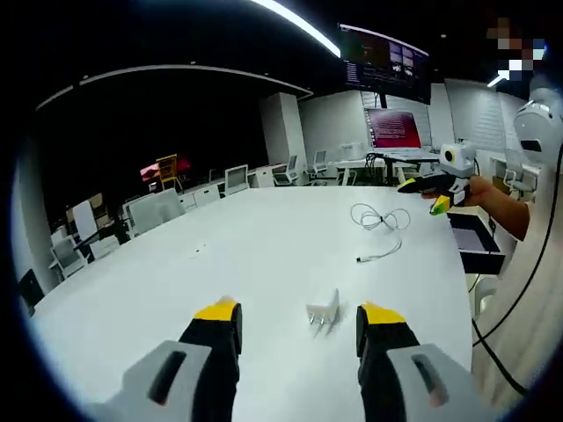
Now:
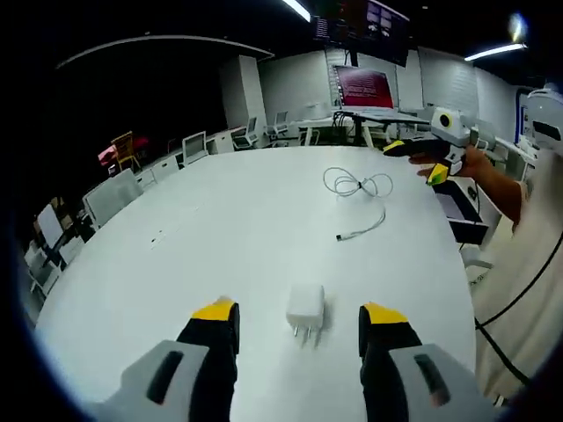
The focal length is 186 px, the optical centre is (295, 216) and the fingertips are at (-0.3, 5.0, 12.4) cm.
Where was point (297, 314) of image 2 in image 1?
[315, 304]
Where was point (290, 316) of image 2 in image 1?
[309, 307]
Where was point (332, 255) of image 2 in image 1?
[351, 273]
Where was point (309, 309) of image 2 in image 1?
[324, 302]
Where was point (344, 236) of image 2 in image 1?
[363, 258]
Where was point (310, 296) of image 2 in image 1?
[326, 293]
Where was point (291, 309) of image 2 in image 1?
[310, 302]
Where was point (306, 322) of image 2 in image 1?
[321, 312]
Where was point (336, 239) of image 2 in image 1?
[356, 261]
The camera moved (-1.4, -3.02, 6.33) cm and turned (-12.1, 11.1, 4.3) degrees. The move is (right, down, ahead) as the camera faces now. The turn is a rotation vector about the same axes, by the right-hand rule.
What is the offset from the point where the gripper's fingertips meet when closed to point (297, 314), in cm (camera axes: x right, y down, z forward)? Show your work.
Match in image 1: (315, 304)
Lens distortion: small
Corrected for the turn = (315, 304) rotated by (12.1, -11.1, -4.3) degrees = (283, 259)
Shift in y = 259 - 314 = -55 px
Pixels from centre = 259 - 216 = 43 px
Depth = (focal length · move down - pixels from centre · move ahead) / shift = (186 · (-3.02) - 43 · 6.33) / (-55) = (-561.72 - 272.19) / (-55) = -833.91 / (-55) = 15.2 cm
Right of the camera ≈ 0.2 cm
Down from the camera ≈ 8.8 cm
Offset = (right, down, depth) - fingertips = (0.2, 8.8, 15.2) - (-0.3, 5.0, 12.4) = (0.5, 3.8, 2.8) cm
Would closing now pinch that exact spot? no
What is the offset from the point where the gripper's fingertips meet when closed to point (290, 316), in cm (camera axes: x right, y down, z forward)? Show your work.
Match in image 1: (309, 307)
Lens distortion: small
Corrected for the turn = (309, 307) rotated by (12.1, -11.1, -4.3) degrees = (278, 262)
Shift in y = 262 - 316 = -54 px
Pixels from centre = 262 - 216 = 46 px
Depth = (focal length · move down - pixels from centre · move ahead) / shift = (186 · (-3.02) - 46 · 6.33) / (-54) = (-561.72 - 291.18) / (-54) = -852.9 / (-54) = 15.8 cm
Right of the camera ≈ -0.4 cm
Down from the camera ≈ 9.4 cm
Offset = (right, down, depth) - fingertips = (-0.4, 9.4, 15.8) - (-0.3, 5.0, 12.4) = (-0.1, 4.4, 3.4) cm
Would closing now pinch that exact spot? no
